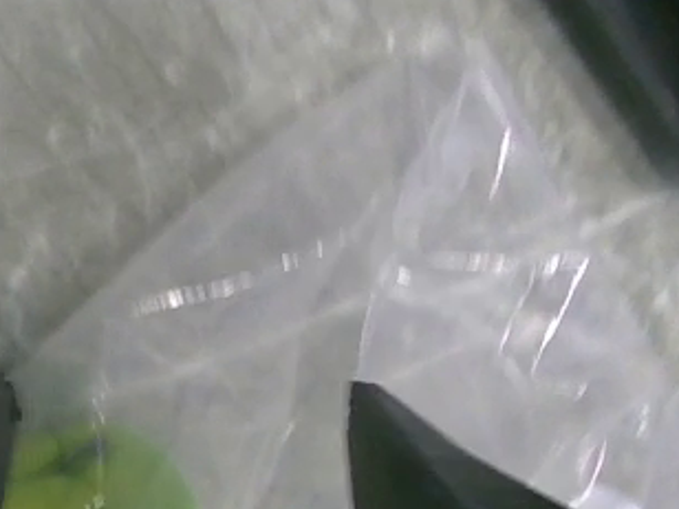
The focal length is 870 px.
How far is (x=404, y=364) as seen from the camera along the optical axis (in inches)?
11.08

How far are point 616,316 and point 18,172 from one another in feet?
0.749

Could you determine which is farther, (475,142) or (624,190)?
(624,190)

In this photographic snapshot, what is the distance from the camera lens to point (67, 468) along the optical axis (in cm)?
21.5

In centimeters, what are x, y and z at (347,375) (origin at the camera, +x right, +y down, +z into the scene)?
(0.2, 3.8, 26.9)

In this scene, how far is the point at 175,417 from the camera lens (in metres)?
0.238

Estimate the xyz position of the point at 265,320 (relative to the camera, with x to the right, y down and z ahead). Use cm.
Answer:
(-2.2, 1.9, 24.8)

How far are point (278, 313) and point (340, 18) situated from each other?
84mm

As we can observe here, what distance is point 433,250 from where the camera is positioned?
0.909 feet

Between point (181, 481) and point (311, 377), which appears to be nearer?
point (181, 481)

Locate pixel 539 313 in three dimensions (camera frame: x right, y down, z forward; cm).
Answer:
(6.8, 2.1, 31.1)

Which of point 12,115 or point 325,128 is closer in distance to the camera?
point 12,115

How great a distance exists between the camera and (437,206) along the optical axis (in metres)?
0.274

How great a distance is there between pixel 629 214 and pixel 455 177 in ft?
0.277

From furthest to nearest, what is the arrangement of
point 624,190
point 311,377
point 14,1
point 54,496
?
1. point 624,190
2. point 311,377
3. point 54,496
4. point 14,1

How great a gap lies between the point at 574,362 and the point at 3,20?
0.761 feet

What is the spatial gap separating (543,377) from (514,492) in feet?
0.748

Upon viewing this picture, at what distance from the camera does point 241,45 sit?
8.82 inches

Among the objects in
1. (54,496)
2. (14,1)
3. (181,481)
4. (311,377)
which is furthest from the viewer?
(311,377)

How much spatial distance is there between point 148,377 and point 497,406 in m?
0.135

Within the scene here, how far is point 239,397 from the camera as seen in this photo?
24.9cm

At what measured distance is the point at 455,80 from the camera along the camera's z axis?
266mm

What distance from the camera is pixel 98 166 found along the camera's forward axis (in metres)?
0.209
